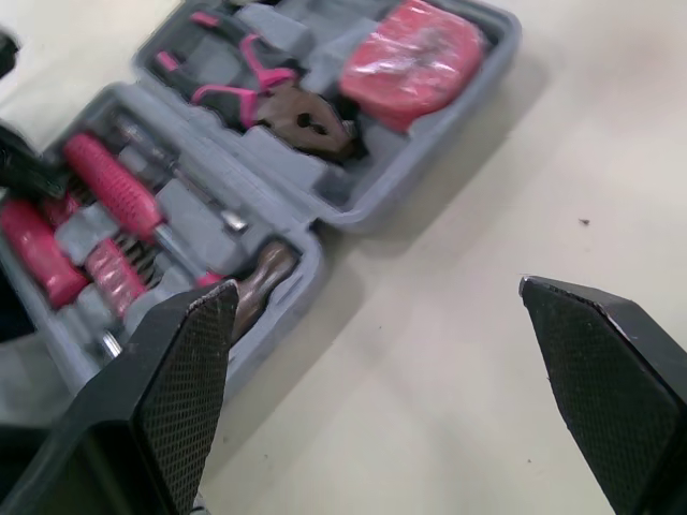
**Question:** The point at (559, 158) is how far from the camera?
**Answer:** 16.7 centimetres.

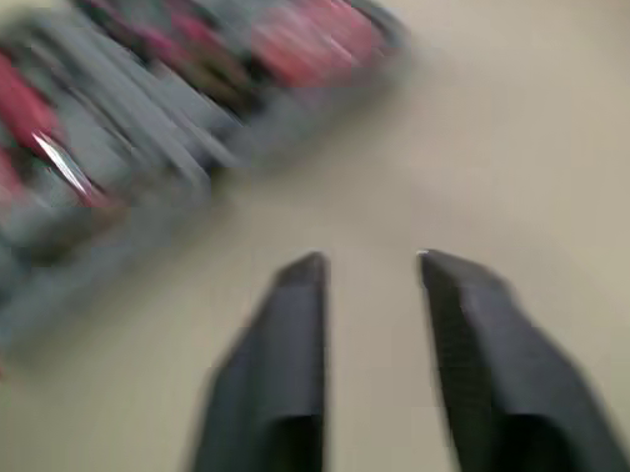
**Question:** The point at (329, 129) is how far from the camera?
**Answer:** 24.3 centimetres.

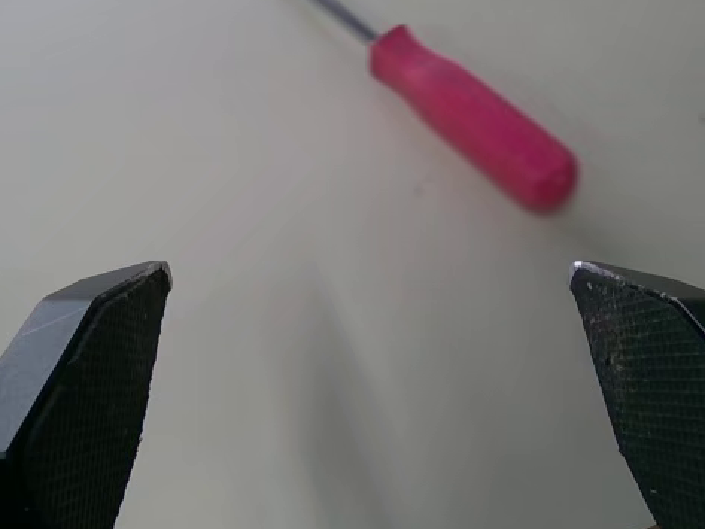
**Question:** The point at (681, 301) is how far from the camera?
**Answer:** 7.7 centimetres.

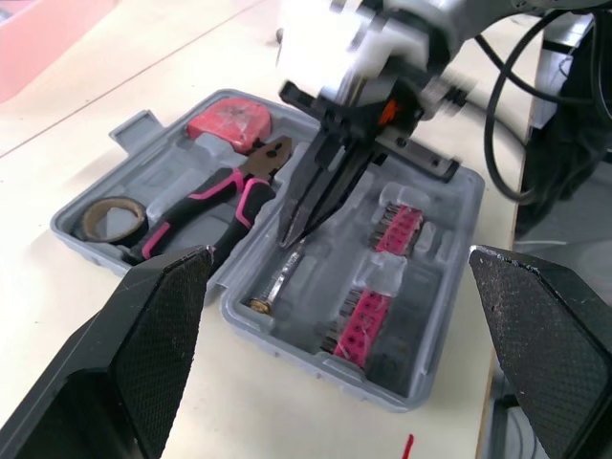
**Question:** The point at (24, 84) is how far from the camera?
**Answer:** 36.2 centimetres.

